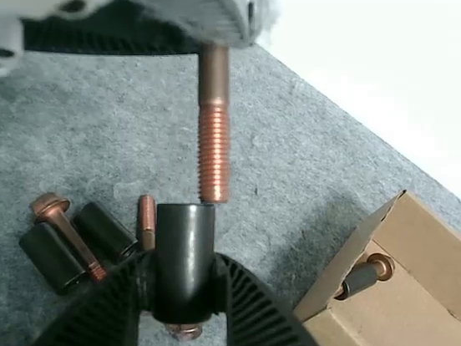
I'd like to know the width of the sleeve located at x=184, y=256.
1.8 cm
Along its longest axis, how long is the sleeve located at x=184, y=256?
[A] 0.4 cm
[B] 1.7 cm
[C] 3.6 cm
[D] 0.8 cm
[C] 3.6 cm
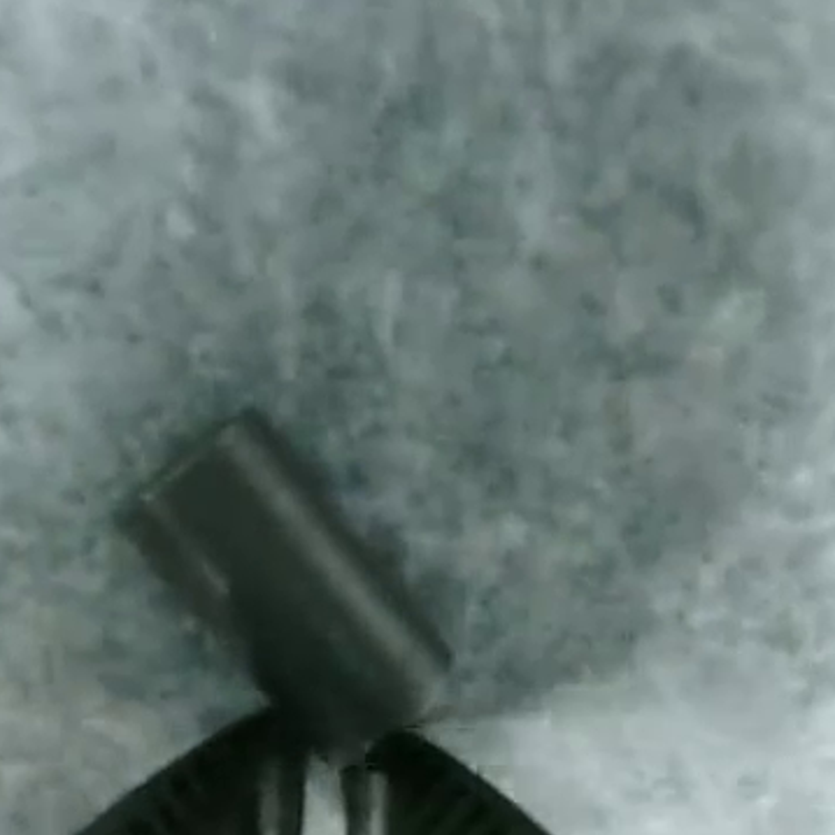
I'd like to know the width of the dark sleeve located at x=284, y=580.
1.7 cm
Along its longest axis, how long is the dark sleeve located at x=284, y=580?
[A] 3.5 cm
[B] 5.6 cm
[A] 3.5 cm
